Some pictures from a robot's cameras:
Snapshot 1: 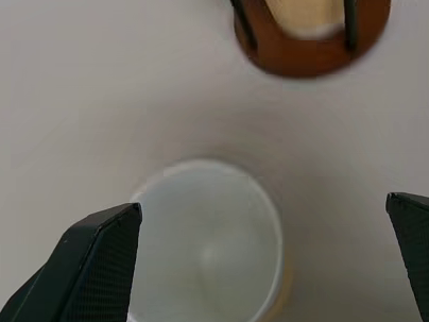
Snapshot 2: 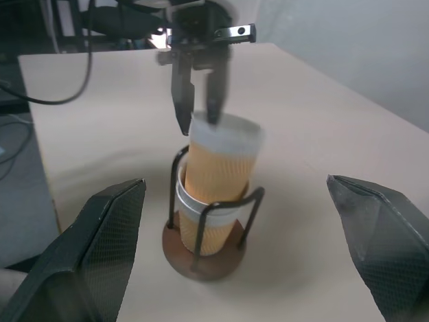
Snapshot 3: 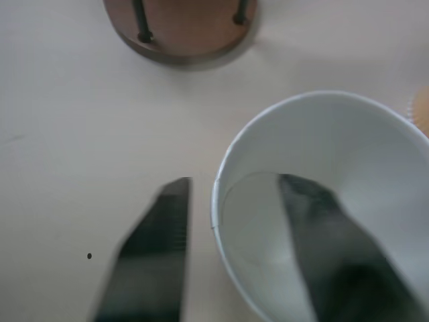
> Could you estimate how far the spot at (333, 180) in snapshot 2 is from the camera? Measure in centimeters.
9.8 centimeters
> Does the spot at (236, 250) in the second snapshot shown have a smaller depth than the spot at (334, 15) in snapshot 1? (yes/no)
no
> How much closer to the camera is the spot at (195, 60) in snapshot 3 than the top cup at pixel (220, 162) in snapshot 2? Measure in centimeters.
5.3 centimeters
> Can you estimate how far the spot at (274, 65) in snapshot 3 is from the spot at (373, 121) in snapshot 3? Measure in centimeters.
11.3 centimeters
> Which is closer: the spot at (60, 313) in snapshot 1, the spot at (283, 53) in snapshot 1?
the spot at (60, 313) in snapshot 1
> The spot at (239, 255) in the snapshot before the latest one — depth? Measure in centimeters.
32.5 centimeters
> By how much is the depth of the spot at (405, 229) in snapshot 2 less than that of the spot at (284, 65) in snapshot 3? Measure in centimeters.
13.0 centimeters
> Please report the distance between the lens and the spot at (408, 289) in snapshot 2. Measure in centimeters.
6.4 centimeters
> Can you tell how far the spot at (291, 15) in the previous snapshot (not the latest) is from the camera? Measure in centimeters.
96.6 centimeters
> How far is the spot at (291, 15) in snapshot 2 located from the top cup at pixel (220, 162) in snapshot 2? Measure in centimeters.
93.9 centimeters
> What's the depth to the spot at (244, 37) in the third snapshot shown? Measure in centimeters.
19.7 centimeters
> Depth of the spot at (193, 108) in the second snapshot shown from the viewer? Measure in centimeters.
27.5 centimeters
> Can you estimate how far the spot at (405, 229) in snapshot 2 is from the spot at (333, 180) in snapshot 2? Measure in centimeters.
3.5 centimeters
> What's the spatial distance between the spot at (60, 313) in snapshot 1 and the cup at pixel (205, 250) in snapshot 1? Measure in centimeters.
16.5 centimeters
